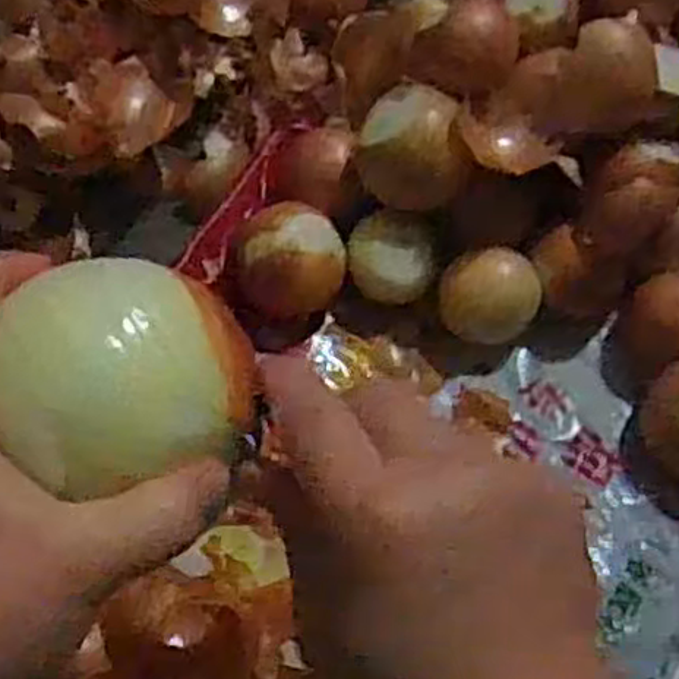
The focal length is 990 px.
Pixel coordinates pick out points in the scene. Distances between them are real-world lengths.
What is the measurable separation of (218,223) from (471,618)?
2.280 ft

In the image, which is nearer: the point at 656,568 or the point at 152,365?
the point at 152,365

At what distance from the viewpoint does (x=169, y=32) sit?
3.072 feet

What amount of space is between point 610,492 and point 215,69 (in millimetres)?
536

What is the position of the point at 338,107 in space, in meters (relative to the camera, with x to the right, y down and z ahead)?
(-0.002, -0.217, 0.951)

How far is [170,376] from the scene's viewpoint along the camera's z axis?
291mm

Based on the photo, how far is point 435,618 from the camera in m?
0.255

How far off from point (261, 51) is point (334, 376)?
0.332 m

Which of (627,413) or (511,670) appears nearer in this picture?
(511,670)

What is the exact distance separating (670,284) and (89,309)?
2.236 feet

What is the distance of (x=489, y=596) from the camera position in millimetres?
258

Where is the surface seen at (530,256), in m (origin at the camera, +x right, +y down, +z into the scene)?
(0.165, -0.071, 0.893)

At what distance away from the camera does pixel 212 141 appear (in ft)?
3.103

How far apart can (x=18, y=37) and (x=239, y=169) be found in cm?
23.2

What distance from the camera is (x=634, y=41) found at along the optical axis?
811 millimetres

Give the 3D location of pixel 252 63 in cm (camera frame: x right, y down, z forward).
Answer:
(-8.6, -26.7, 97.3)

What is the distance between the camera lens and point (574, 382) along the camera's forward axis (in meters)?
0.919

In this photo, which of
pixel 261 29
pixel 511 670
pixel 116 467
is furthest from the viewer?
pixel 261 29

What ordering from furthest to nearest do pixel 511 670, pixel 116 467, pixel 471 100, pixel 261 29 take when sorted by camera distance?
pixel 261 29
pixel 471 100
pixel 116 467
pixel 511 670

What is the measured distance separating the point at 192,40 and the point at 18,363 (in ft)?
2.372

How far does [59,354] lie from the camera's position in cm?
28.9

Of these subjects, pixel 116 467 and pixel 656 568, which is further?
pixel 656 568

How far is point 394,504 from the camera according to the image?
10.22 inches
